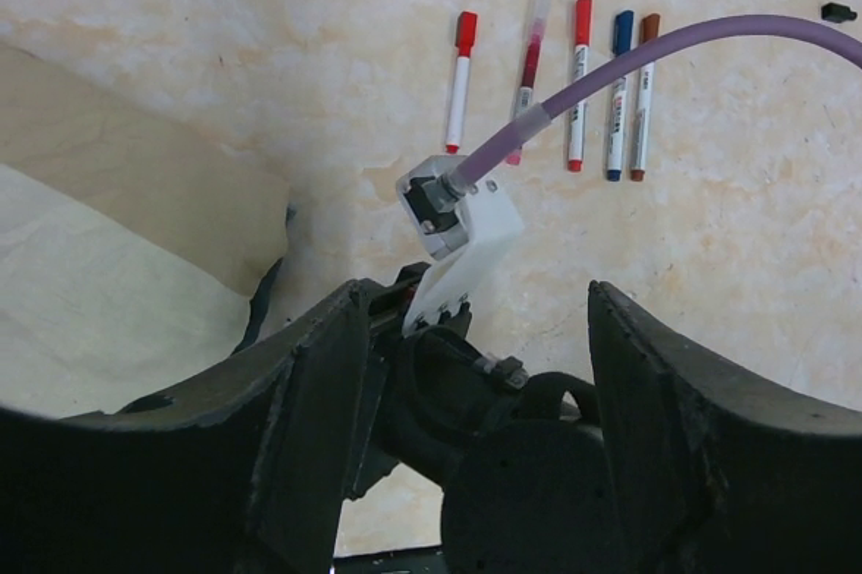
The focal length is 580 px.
**Question:** Would the fingertips undershoot the level of the small cap near (623, 24) were the gripper moved 500 millimeters forward along its axis?
**Answer:** no

**Question:** The red cap near (584, 3) right or left of gripper?
**Answer:** right

**Question:** with the gripper stationary, does the small cap near (623, 24) need to move left to line up with it?
**Answer:** yes

